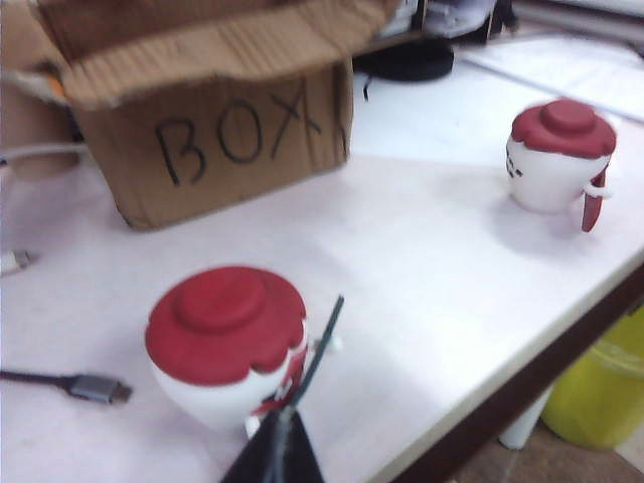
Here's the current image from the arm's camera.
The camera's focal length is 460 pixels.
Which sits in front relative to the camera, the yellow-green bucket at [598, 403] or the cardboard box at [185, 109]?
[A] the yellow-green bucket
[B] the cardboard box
B
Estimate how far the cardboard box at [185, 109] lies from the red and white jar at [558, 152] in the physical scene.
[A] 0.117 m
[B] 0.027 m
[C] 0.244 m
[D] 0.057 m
C
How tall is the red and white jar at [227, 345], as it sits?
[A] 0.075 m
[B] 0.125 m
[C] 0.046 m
A
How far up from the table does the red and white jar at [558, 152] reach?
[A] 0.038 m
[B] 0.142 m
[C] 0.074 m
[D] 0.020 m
C
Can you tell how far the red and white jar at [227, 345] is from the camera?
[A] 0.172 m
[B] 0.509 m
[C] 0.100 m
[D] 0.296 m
A
